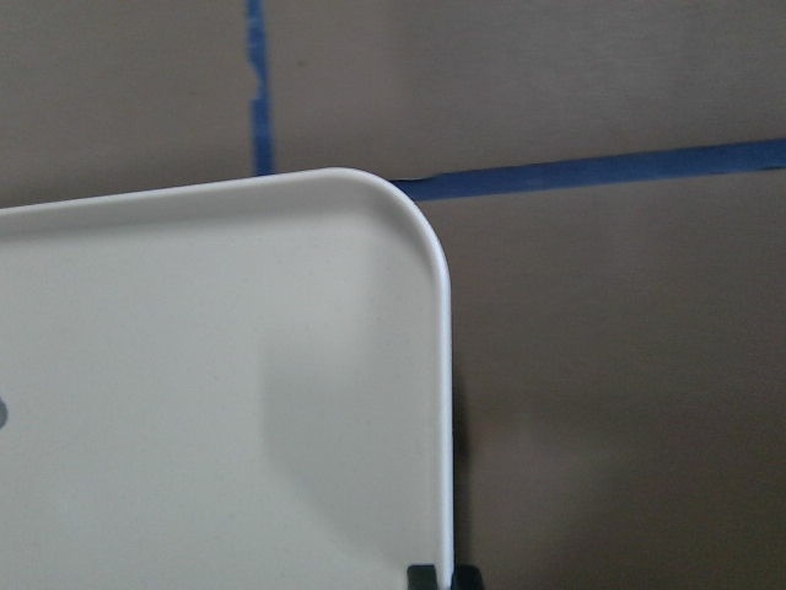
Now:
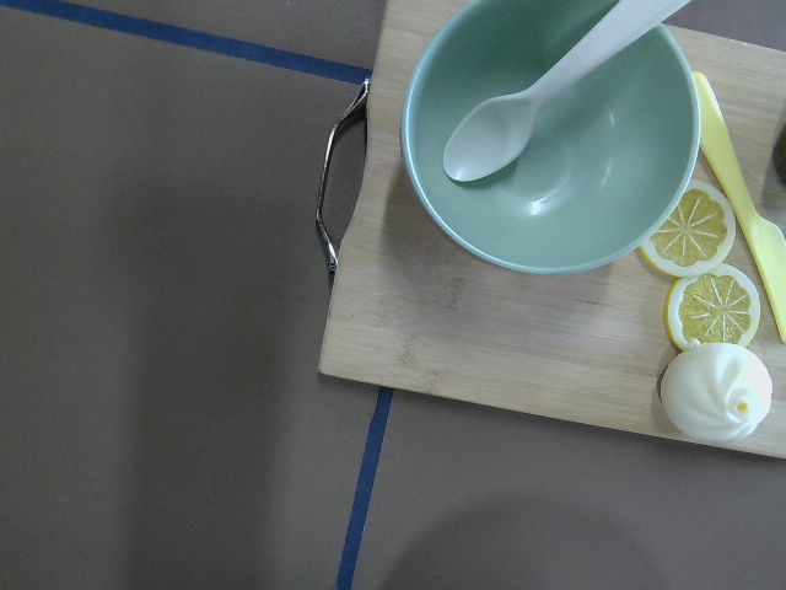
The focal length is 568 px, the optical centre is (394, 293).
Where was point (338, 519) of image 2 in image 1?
out of view
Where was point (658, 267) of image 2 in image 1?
out of view
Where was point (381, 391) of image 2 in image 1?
out of view
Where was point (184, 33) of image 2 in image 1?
out of view
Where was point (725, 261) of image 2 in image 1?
out of view
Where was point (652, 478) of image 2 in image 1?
out of view
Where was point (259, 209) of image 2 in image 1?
out of view
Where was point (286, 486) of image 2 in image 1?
out of view
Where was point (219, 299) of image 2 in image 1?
out of view
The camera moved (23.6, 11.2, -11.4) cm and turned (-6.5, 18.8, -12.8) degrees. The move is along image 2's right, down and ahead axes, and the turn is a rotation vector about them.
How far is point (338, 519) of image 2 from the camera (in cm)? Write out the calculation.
Match in image 1: out of view, so can't triangulate
Estimated depth ≈ 35.3 cm
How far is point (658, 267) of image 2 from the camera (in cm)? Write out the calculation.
Match in image 1: out of view, so can't triangulate
Estimated depth ≈ 34.1 cm
